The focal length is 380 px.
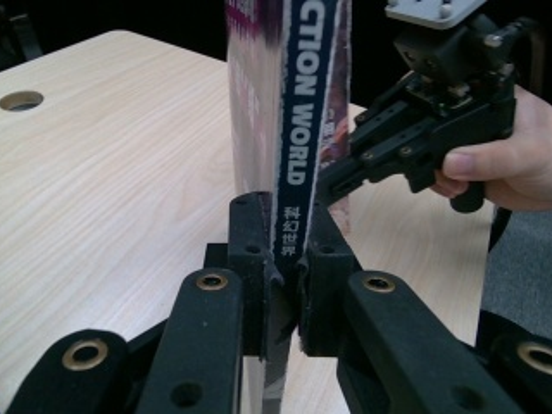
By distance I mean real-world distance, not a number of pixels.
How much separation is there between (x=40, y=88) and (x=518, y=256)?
136.6 cm

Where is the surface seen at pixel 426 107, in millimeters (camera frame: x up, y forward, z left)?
(62, 241, -93)

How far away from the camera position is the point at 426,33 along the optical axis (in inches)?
8.65

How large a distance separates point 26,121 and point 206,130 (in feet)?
0.657

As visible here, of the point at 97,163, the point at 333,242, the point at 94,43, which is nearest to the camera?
the point at 333,242

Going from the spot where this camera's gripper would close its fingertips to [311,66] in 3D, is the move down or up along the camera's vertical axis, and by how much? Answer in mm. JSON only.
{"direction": "up", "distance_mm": 28}

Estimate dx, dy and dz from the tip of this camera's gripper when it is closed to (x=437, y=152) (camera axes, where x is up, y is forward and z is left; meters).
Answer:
(0.039, 0.113, -0.094)

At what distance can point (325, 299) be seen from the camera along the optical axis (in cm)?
8.1

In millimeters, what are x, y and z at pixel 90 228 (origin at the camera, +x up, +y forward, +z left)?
(-18, 300, 155)

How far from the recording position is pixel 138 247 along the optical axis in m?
0.294

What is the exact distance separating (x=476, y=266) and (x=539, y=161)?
12.6 cm

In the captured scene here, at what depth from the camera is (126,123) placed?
1.362 feet

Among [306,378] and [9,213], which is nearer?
[306,378]

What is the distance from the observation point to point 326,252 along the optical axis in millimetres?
82

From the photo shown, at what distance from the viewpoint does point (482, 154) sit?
8.84 inches

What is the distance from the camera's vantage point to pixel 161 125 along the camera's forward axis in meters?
0.420

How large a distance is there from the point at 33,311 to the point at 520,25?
1.104ft

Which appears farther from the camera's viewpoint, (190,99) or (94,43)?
(94,43)

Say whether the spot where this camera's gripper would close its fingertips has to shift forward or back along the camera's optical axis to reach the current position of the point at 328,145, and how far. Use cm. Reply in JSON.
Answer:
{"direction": "forward", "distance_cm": 12.8}

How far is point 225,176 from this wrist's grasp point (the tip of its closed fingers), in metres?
0.264

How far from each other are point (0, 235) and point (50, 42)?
157.6cm

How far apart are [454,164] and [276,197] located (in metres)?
0.188

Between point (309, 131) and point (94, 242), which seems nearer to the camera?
point (309, 131)

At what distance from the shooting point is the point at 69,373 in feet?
0.170

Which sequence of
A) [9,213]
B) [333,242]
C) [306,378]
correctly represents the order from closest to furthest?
[333,242] → [306,378] → [9,213]

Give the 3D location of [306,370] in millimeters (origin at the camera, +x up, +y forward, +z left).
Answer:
(-104, 242, -19)

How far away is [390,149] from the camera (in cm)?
22.7
